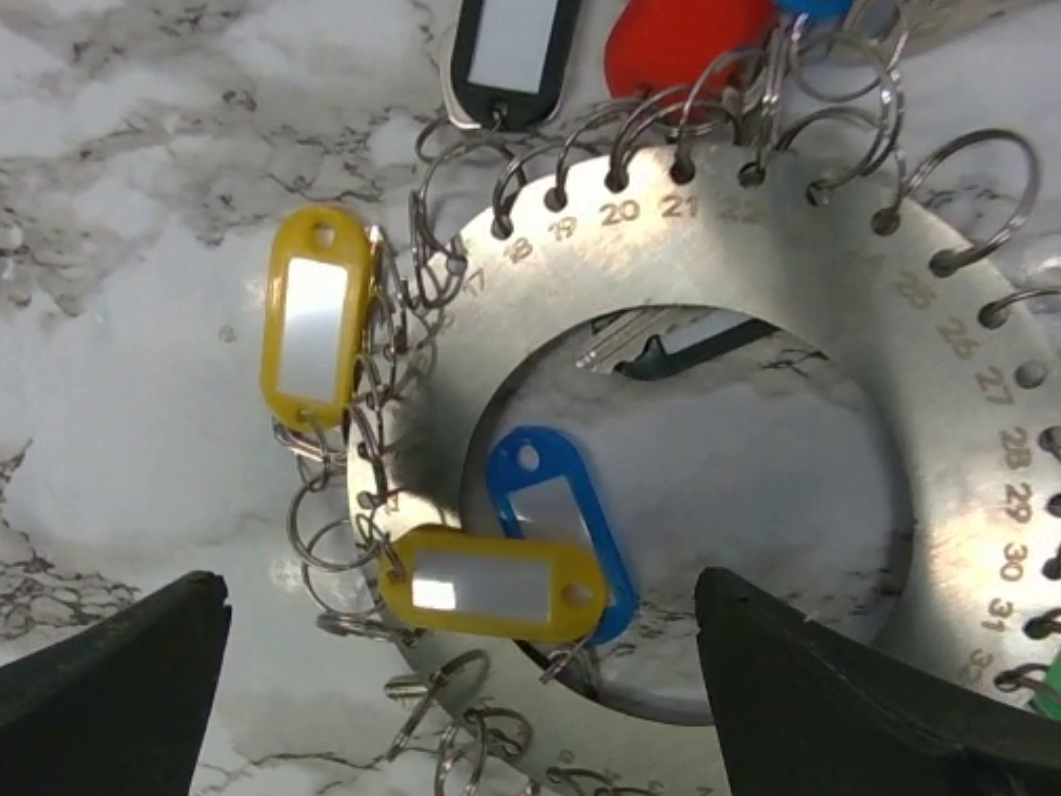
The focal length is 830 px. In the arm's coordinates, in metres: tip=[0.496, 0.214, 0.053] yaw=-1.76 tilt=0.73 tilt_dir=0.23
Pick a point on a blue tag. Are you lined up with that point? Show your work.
Blue tag: at (537, 479)
Going straight down, the gripper lands at: (505, 544)
Offset right in the image: about 0.006 m
Offset up in the image: about 0.013 m
Image right, in the arm's axes = (cos(yaw), sin(yaw)) = (cos(-1.76), sin(-1.76)) = (-0.188, -0.982)
Image up, in the arm's axes = (-sin(yaw), cos(yaw)) = (0.982, -0.188)
Move = offset right * image right + offset up * image up = 0.006 * (-0.188, -0.982) + 0.013 * (0.982, -0.188) = (0.012, -0.008) m
Goal = tip + move = (0.496, 0.214) + (0.012, -0.008) = (0.508, 0.206) m
Length of the move = sqrt(0.012^2 + (-0.008)^2) = 0.014 m
Lined up (within 0.02 m)? 0.014 < 0.02, so yes
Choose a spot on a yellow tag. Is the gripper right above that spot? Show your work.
Yellow tag: at (533, 590)
Going straight down, the gripper lands at: (505, 544)
Offset right in the image: about 0.006 m
Offset up in the image: about -0.010 m
Image right, in the arm's axes = (cos(yaw), sin(yaw)) = (cos(-1.76), sin(-1.76)) = (-0.188, -0.982)
Image up, in the arm's axes = (-sin(yaw), cos(yaw)) = (0.982, -0.188)
Move = offset right * image right + offset up * image up = 0.006 * (-0.188, -0.982) + (-0.010) * (0.982, -0.188) = (-0.011, -0.004) m
Goal = tip + move = (0.496, 0.214) + (-0.011, -0.004) = (0.485, 0.210) m
Length of the move = sqrt((-0.011)^2 + (-0.004)^2) = 0.012 m
Lined up (within 0.02 m)? 0.012 < 0.02, so yes
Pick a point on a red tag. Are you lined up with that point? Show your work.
Red tag: at (687, 15)
Going straight down, the gripper lands at: (505, 544)
Offset right in the image: about 0.034 m
Offset up in the image: about 0.097 m
Image right, in the arm's axes = (cos(yaw), sin(yaw)) = (cos(-1.76), sin(-1.76)) = (-0.188, -0.982)
Image up, in the arm's axes = (-sin(yaw), cos(yaw)) = (0.982, -0.188)
Move = offset right * image right + offset up * image up = 0.034 * (-0.188, -0.982) + 0.097 * (0.982, -0.188) = (0.089, -0.052) m
Goal = tip + move = (0.496, 0.214) + (0.089, -0.052) = (0.585, 0.162) m
Length of the move = sqrt(0.089^2 + (-0.052)^2) = 0.103 m
Lined up (within 0.02 m)? 0.103 >= 0.02, so no
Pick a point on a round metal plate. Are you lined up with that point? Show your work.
Round metal plate: at (763, 253)
Going straight down, the gripper lands at: (505, 544)
Offset right in the image: about 0.048 m
Offset up in the image: about 0.057 m
Image right, in the arm's axes = (cos(yaw), sin(yaw)) = (cos(-1.76), sin(-1.76)) = (-0.188, -0.982)
Image up, in the arm's axes = (-sin(yaw), cos(yaw)) = (0.982, -0.188)
Move = offset right * image right + offset up * image up = 0.048 * (-0.188, -0.982) + 0.057 * (0.982, -0.188) = (0.047, -0.058) m
Goal = tip + move = (0.496, 0.214) + (0.047, -0.058) = (0.543, 0.156) m
Length of the move = sqrt(0.047^2 + (-0.058)^2) = 0.075 m
Lined up (within 0.02 m)? 0.075 >= 0.02, so no
